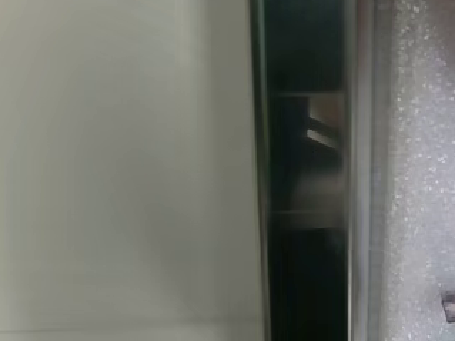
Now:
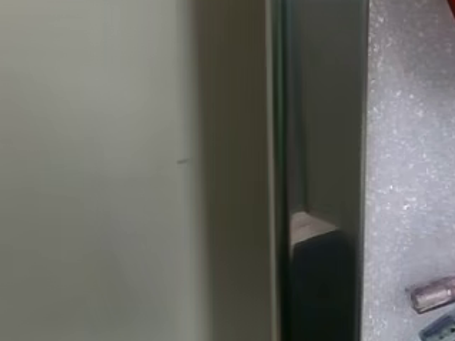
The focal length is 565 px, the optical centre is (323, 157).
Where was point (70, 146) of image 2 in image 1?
out of view
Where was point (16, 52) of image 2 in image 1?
out of view
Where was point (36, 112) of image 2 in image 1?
out of view
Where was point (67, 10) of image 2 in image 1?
out of view
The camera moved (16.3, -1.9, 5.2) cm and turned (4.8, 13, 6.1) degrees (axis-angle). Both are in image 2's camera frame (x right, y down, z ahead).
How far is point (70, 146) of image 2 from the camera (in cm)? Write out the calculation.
In image 1: out of view, so can't triangulate
Depth by eye ≈ 9.4 cm
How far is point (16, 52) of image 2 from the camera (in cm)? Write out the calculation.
In image 1: out of view, so can't triangulate
Depth by eye ≈ 8.8 cm
